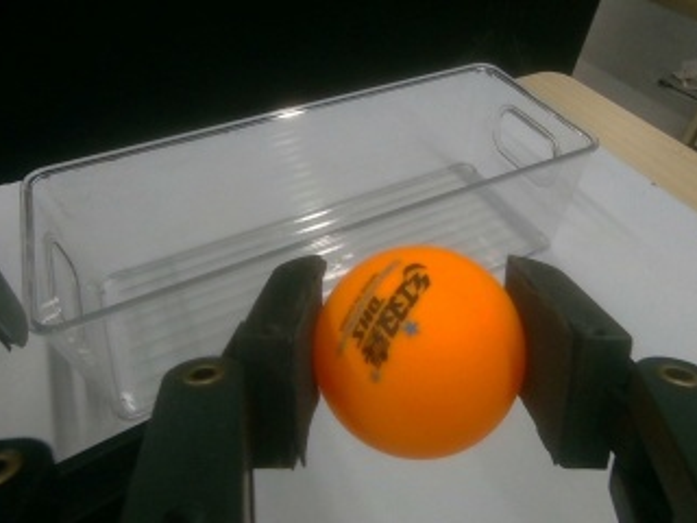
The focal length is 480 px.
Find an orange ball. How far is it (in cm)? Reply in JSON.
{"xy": [417, 349], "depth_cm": 7.3}
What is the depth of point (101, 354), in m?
0.17
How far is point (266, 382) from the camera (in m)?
0.07
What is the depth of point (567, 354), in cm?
7.1
